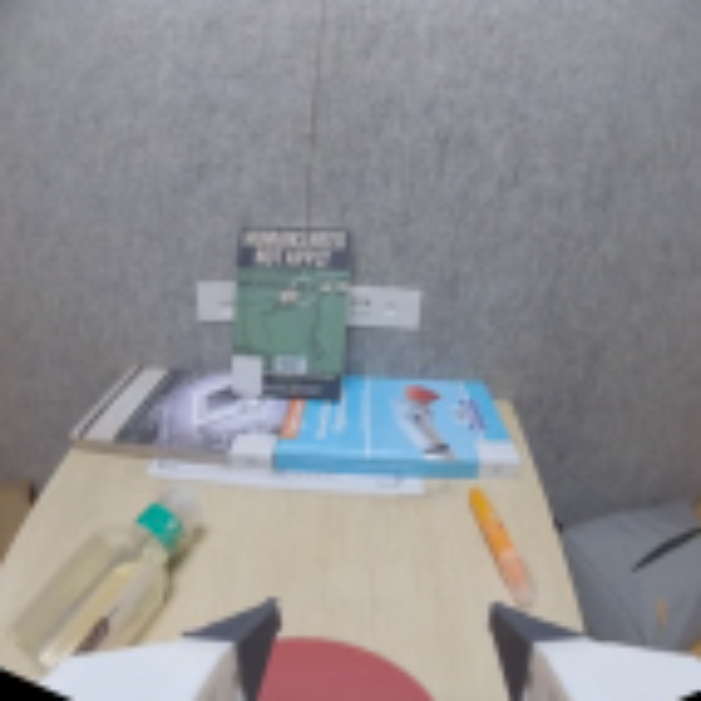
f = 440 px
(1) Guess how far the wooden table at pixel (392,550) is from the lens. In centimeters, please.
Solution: 33.2 cm
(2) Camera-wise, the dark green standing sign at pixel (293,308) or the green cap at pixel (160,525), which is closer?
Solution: the green cap
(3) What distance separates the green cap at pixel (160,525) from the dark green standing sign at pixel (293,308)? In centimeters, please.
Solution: 30.2 cm
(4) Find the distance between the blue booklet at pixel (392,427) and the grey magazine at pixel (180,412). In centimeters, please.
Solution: 25.3 cm
